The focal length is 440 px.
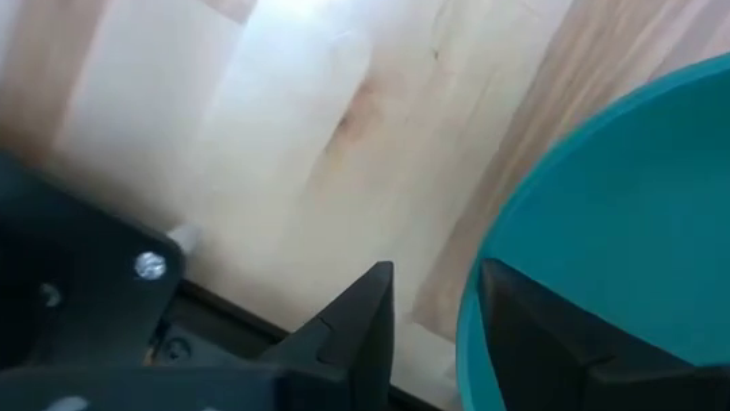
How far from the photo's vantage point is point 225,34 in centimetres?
15.4

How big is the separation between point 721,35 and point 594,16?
46mm

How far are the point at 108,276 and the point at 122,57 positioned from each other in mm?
76

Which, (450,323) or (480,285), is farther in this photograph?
(450,323)

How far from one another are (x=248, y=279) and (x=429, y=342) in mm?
79

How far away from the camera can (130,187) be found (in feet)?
0.56

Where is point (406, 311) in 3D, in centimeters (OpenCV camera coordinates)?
(1.7, 4.3, 17.9)

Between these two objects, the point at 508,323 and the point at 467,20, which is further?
the point at 467,20

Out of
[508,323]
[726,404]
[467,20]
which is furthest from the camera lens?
[467,20]

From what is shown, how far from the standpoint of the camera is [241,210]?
0.17m

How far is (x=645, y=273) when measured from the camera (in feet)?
0.48

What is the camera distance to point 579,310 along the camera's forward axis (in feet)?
0.24

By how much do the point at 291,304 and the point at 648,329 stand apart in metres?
0.14

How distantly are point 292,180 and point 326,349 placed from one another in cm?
11.0

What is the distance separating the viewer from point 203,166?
0.549 feet

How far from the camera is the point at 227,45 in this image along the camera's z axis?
0.507 ft

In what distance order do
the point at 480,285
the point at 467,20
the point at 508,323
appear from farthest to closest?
the point at 467,20, the point at 480,285, the point at 508,323

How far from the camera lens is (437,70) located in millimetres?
152

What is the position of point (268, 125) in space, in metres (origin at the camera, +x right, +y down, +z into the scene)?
(-0.035, -0.029, 0.161)

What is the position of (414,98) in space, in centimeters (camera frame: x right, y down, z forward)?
(1.8, -3.8, 15.5)

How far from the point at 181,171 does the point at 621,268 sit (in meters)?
0.16

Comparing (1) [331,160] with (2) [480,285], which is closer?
(2) [480,285]

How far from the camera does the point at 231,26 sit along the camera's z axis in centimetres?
15.3
